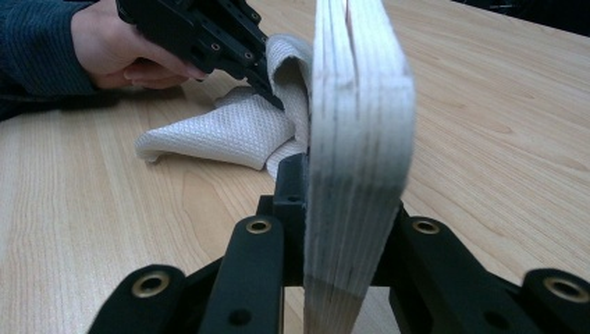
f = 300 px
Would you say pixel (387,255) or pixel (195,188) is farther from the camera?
pixel (195,188)
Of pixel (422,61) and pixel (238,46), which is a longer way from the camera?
pixel (422,61)
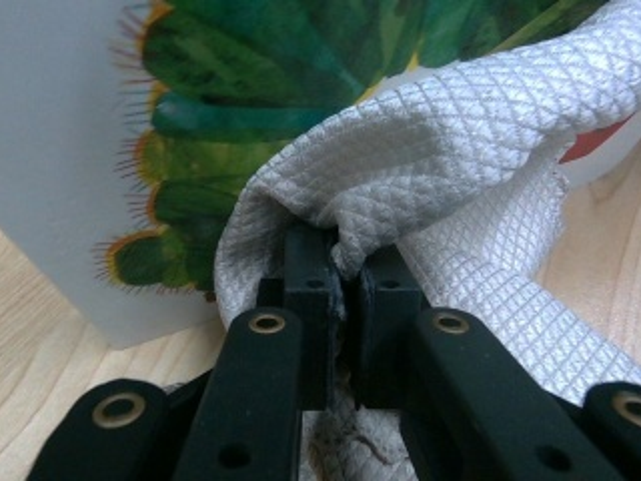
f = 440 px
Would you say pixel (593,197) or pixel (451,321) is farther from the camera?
pixel (593,197)
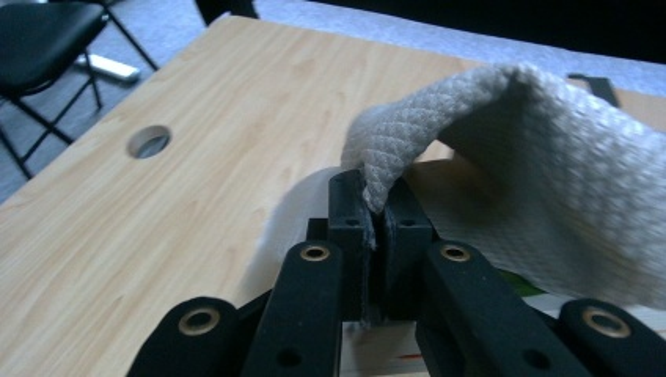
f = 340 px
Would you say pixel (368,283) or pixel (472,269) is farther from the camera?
pixel (368,283)
